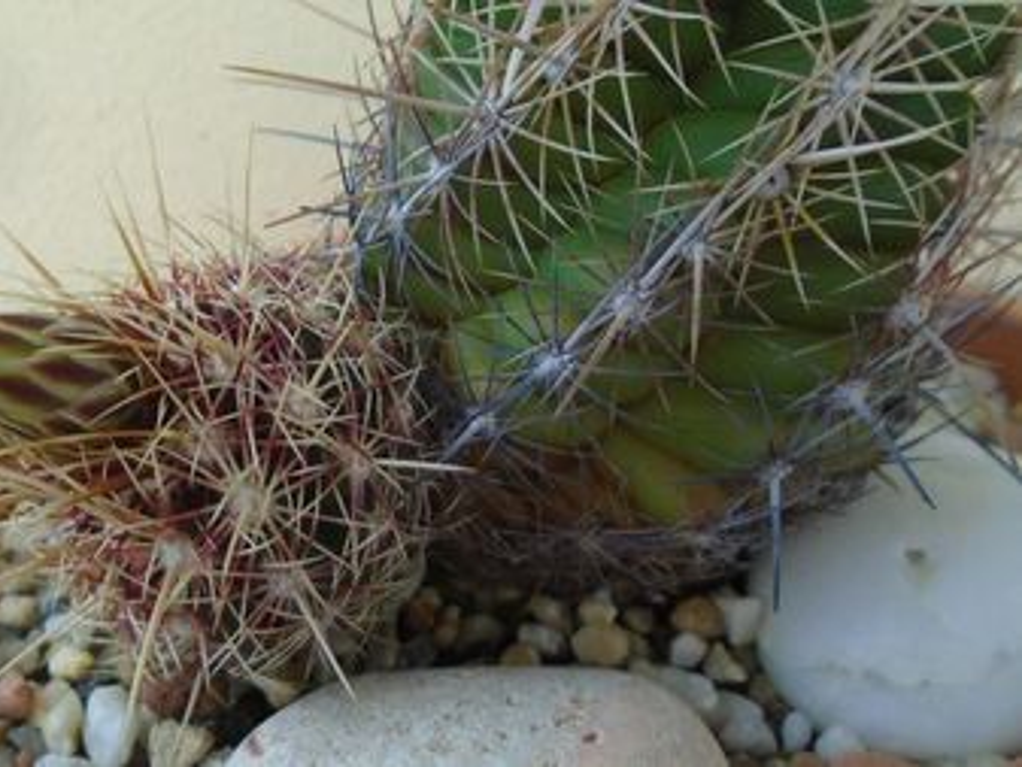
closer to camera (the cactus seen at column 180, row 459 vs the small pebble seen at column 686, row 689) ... cactus
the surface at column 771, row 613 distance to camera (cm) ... 28.2
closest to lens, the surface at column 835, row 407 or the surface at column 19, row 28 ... surface at column 835, row 407
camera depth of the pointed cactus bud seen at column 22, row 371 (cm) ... 22.2
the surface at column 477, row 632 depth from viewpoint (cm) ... 29.0
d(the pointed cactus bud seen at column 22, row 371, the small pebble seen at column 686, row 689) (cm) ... 10.0
